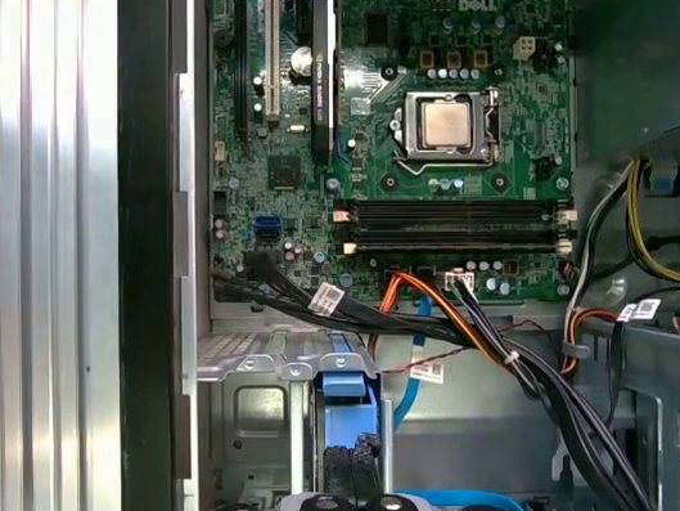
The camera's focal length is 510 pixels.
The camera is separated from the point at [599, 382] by 30.0 cm.
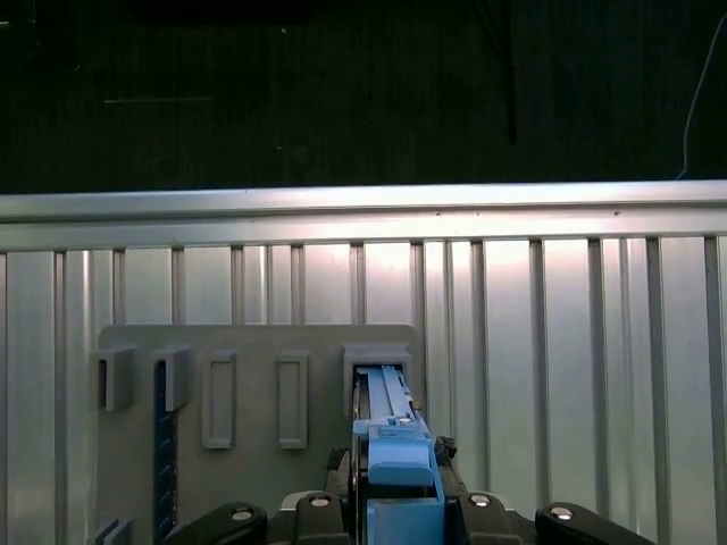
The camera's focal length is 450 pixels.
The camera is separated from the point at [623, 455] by 29.7 cm.
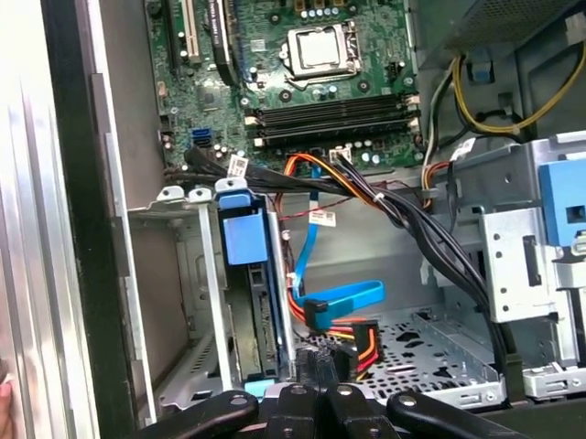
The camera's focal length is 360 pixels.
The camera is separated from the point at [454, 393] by 19.2 cm.
